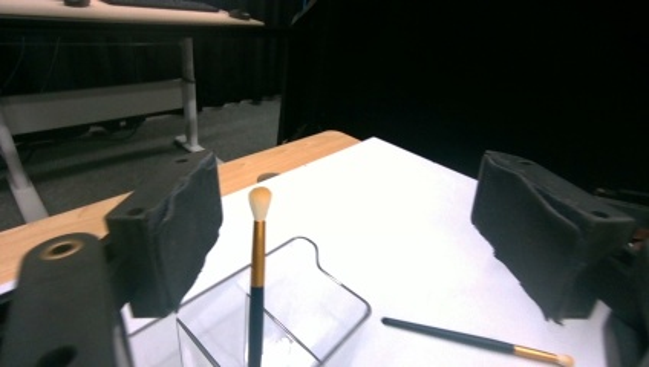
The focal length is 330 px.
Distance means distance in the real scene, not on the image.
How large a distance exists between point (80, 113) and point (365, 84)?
1.198 m

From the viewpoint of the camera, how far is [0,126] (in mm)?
1186

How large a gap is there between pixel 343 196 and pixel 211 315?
29.7 cm

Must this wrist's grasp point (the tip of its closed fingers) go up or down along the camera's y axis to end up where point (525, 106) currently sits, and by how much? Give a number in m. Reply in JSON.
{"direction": "up", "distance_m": 0.208}

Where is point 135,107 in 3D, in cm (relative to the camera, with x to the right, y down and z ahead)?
(-88.0, -35.4, 153.8)

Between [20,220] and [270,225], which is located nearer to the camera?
[270,225]

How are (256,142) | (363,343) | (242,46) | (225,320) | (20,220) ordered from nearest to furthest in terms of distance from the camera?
(225,320) < (363,343) < (20,220) < (256,142) < (242,46)

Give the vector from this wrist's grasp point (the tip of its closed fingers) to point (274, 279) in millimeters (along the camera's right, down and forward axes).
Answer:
(-40, 57, 93)

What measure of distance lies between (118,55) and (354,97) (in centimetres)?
129.9

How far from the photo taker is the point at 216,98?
235.9 centimetres

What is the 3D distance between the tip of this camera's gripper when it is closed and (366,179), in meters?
0.392

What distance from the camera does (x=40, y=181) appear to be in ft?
4.679

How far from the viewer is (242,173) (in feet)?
1.617

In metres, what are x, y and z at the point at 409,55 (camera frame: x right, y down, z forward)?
(0.291, -0.438, 1.134)

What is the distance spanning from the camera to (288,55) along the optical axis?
1.399 meters

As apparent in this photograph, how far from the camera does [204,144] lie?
192.6 cm

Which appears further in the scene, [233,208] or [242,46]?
[242,46]

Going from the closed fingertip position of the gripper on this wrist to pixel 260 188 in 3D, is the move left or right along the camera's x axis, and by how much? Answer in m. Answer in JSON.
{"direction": "left", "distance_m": 0.044}

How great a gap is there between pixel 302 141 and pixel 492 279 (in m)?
0.399

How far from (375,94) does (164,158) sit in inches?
45.35

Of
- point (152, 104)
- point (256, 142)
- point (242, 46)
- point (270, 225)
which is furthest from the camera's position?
point (242, 46)

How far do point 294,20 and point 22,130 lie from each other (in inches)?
45.67

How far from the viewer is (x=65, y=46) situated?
1.555 metres

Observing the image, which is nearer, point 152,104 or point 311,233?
point 311,233

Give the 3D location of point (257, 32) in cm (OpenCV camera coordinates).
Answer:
(-24.8, -56.3, 123.5)

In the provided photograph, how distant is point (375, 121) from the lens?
1.303m

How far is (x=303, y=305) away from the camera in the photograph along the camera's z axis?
0.705 ft
